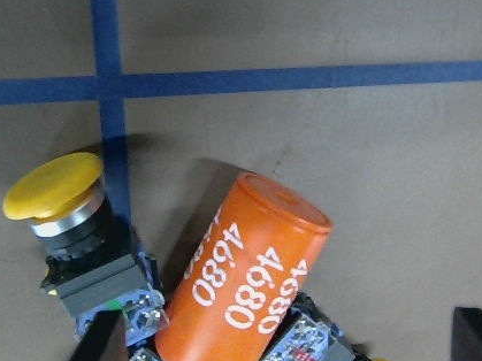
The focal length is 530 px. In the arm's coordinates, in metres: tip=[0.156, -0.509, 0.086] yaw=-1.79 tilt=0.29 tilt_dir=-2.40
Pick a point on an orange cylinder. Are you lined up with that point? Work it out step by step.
Orange cylinder: pixel (247, 301)
Going straight down, the gripper lands at: (255, 247)
Offset right in the image ≈ -0.003 m
Offset up in the image ≈ -0.023 m
Image right, in the arm's axes = (cos(yaw), sin(yaw)) = (cos(-1.79), sin(-1.79)) = (-0.217, -0.976)
Image up, in the arm's axes = (-sin(yaw), cos(yaw)) = (0.976, -0.217)
Move = offset right × image right + offset up × image up = -0.003 × (-0.217, -0.976) + (-0.023) × (0.976, -0.217) = (-0.022, 0.008) m
Goal = tip + move = (0.156, -0.509) + (-0.022, 0.008) = (0.134, -0.501) m
Length of the move = √((-0.022)² + 0.008²) = 0.023 m
Lined up (within 0.02 m)? 0.023 ≥ 0.02, so no
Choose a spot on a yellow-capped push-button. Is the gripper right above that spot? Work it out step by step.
Yellow-capped push-button: pixel (319, 359)
Going straight down, the gripper lands at: (255, 247)
Offset right in the image ≈ 0.033 m
Offset up in the image ≈ -0.069 m
Image right, in the arm's axes = (cos(yaw), sin(yaw)) = (cos(-1.79), sin(-1.79)) = (-0.217, -0.976)
Image up, in the arm's axes = (-sin(yaw), cos(yaw)) = (0.976, -0.217)
Move = offset right × image right + offset up × image up = 0.033 × (-0.217, -0.976) + (-0.069) × (0.976, -0.217) = (-0.075, -0.017) m
Goal = tip + move = (0.156, -0.509) + (-0.075, -0.017) = (0.081, -0.526) m
Length of the move = √((-0.075)² + (-0.017)²) = 0.077 m
Lined up (within 0.02 m)? 0.077 ≥ 0.02, so no
